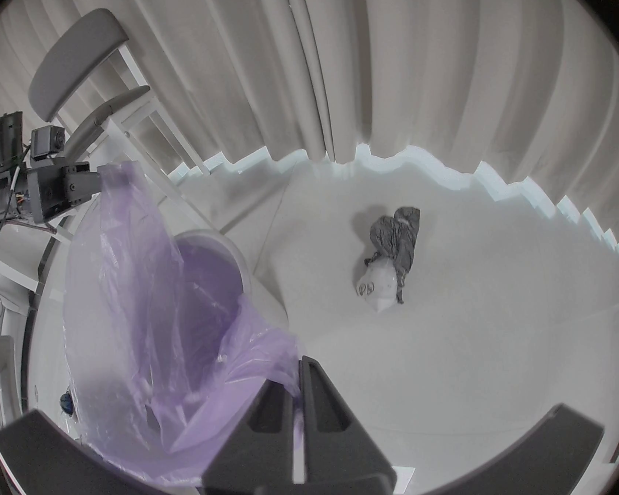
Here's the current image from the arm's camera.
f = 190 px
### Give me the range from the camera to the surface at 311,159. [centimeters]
Depth: 59.1 cm.

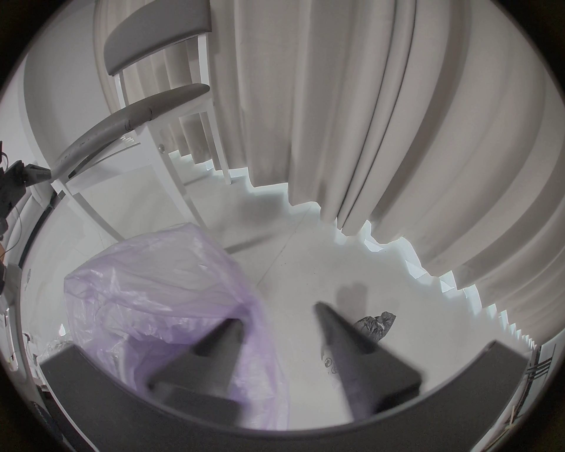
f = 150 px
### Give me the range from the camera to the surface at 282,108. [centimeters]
Depth: 41.1 cm.

